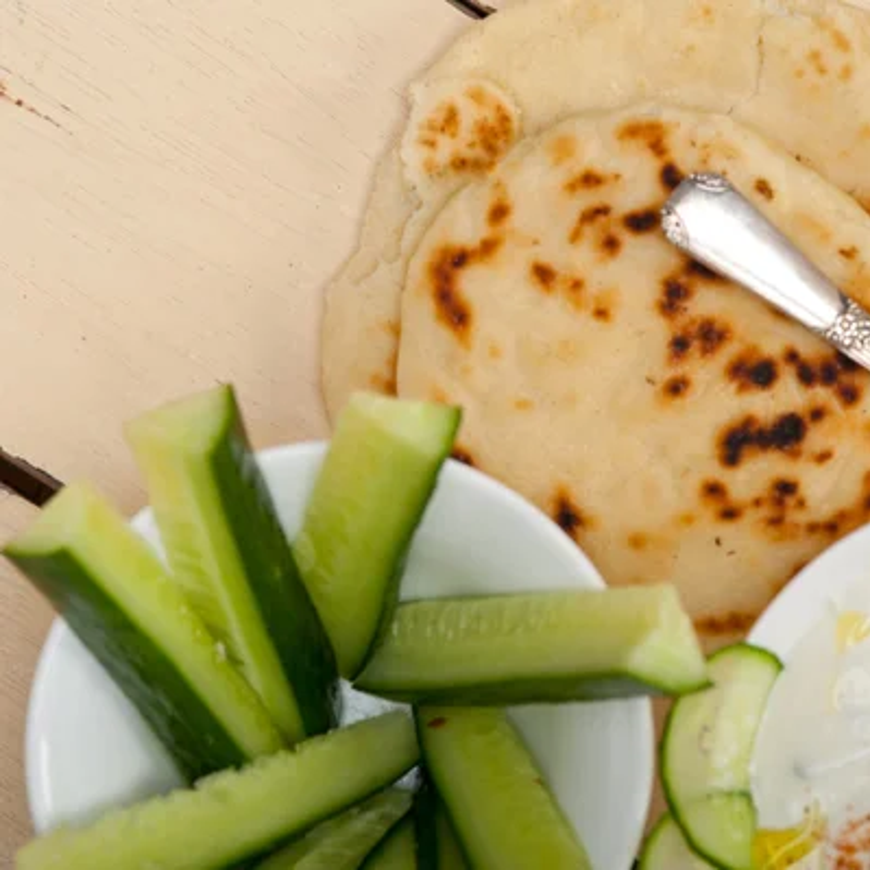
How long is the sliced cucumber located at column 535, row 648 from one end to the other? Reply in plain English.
Estimated 6.9 cm.
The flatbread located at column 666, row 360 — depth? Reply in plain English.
About 46.6 cm from the camera.
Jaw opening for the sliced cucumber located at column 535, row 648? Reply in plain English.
2.2 cm wide.
